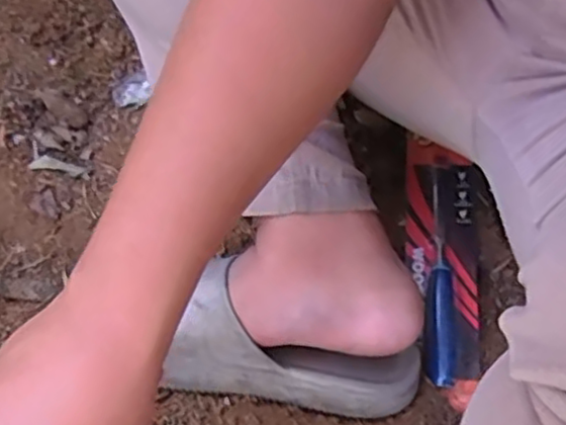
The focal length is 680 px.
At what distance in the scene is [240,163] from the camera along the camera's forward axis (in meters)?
0.324

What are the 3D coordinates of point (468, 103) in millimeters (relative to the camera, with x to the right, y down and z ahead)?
(119, -70, 441)

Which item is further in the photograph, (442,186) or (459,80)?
(442,186)

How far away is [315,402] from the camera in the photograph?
53.0 cm

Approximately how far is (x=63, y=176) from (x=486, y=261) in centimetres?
42.1

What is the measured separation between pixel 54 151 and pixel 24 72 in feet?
0.357

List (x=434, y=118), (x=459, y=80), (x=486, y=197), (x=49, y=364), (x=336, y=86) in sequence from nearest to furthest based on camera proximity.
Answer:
(x=49, y=364), (x=336, y=86), (x=459, y=80), (x=434, y=118), (x=486, y=197)

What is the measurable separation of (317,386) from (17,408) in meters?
0.266

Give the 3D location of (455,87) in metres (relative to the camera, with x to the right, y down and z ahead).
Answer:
(0.111, -0.081, 0.444)

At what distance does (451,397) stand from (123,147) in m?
0.400

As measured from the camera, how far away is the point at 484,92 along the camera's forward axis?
0.418m

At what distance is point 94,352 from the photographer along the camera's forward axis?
1.013 ft

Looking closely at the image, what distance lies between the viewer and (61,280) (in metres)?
0.600

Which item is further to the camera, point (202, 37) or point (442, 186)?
point (442, 186)

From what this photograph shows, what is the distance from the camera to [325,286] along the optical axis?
0.484 metres

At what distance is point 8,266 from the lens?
609 mm

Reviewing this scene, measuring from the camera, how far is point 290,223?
490 mm

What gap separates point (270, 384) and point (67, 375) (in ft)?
0.804

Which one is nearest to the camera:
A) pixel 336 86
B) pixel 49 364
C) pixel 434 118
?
pixel 49 364

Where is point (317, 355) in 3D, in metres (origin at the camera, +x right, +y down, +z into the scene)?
(0.027, 0.110, 0.521)

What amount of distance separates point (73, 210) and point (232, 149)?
1.249ft

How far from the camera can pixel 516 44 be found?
15.50 inches

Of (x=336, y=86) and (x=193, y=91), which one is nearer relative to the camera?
(x=193, y=91)
